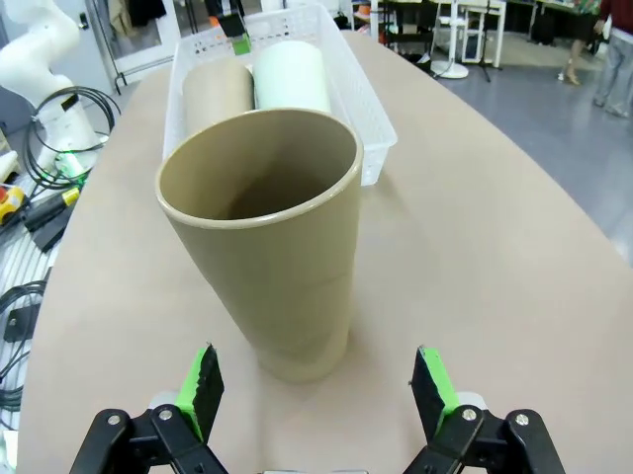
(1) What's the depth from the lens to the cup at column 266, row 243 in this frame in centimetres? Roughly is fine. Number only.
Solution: 12
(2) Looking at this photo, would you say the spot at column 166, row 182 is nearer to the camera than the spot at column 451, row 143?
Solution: yes
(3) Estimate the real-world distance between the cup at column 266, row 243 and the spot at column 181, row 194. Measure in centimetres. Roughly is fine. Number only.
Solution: 6
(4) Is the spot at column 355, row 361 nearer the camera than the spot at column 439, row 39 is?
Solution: yes
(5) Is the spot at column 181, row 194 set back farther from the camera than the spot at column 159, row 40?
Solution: no
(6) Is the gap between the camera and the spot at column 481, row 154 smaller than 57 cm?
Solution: yes
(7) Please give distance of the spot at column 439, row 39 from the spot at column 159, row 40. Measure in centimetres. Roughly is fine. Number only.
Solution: 292
